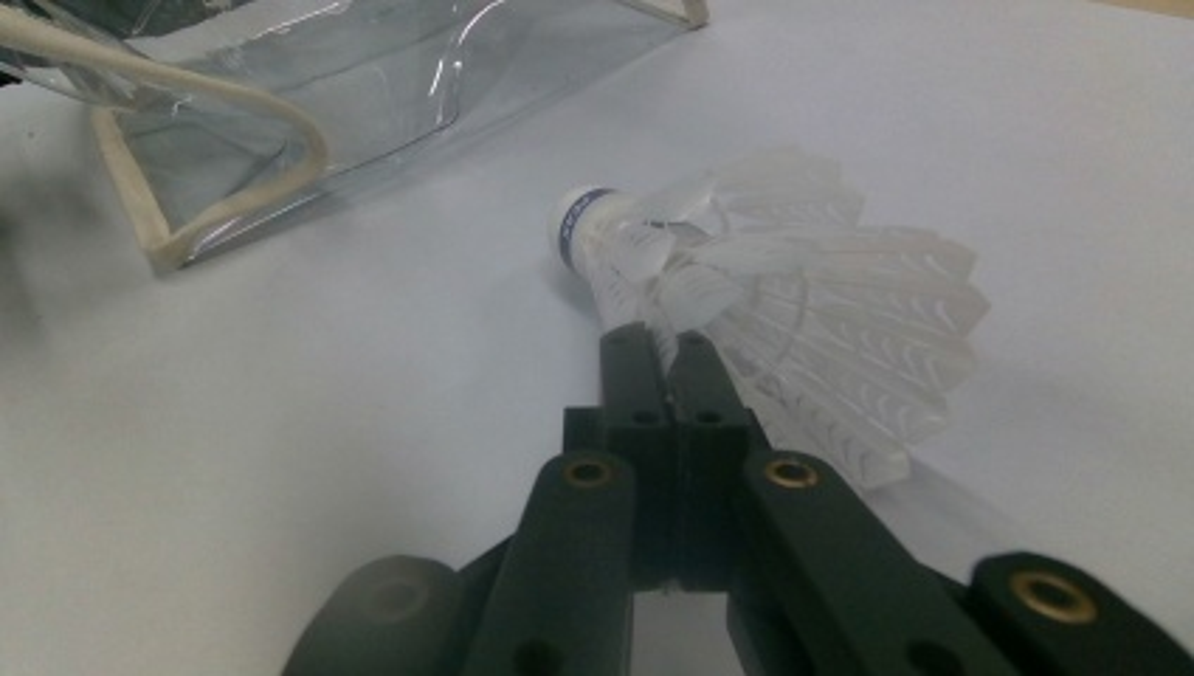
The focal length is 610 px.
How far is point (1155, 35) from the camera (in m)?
0.219
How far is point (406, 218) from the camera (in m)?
0.210
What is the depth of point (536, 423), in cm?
14.6
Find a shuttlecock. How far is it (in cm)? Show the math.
Position in the image: (834, 305)
Edges: (643, 200), (941, 393)
Apparent span = √((941 - 643)² + (393 - 200)²) = 355 px
Physical span ≈ 7.5 cm
Distance from the camera = focal length · physical span / apparent span = 610 · 7.5 / 355 = 12.9 cm
